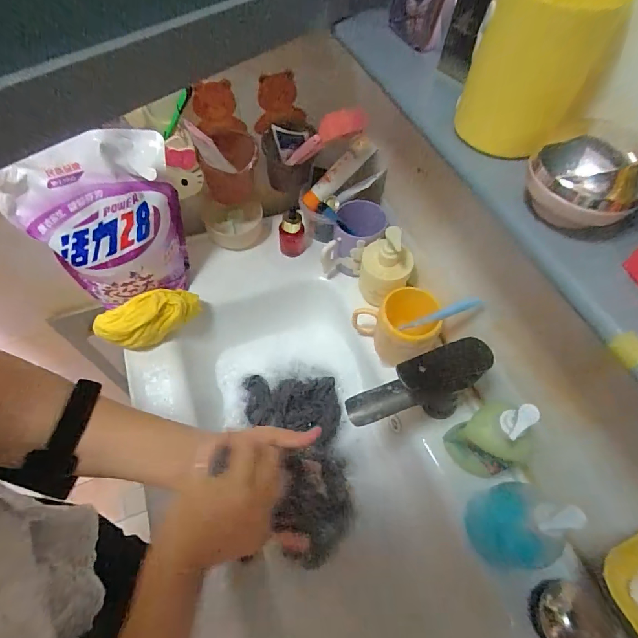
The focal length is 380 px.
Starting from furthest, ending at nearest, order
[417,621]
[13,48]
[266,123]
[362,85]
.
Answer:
[266,123], [362,85], [417,621], [13,48]

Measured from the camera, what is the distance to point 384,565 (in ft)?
1.721

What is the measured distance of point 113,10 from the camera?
0.293m

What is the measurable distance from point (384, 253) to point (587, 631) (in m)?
0.493

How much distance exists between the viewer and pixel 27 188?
46.6 cm

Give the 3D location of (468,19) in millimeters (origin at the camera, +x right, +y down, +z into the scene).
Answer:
(143, -287, 365)

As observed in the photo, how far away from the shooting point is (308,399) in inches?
25.63

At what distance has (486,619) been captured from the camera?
17.87 inches

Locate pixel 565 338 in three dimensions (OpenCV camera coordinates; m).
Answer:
(0.276, 0.022, 0.427)

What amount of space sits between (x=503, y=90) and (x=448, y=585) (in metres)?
0.558

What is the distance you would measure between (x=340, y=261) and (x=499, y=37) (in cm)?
41.5

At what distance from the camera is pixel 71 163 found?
0.478m

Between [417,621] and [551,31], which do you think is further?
[417,621]

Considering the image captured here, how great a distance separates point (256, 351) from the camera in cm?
70.1

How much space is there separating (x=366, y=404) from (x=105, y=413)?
262mm

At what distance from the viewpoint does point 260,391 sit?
2.178 ft

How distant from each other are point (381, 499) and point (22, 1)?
2.116 feet

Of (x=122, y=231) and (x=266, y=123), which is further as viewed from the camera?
(x=266, y=123)

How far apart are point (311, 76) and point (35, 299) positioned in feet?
2.198

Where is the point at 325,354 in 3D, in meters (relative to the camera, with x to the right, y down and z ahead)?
(0.011, 0.065, 0.700)

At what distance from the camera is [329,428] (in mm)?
627

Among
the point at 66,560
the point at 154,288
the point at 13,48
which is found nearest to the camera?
the point at 13,48

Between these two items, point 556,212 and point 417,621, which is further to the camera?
point 417,621
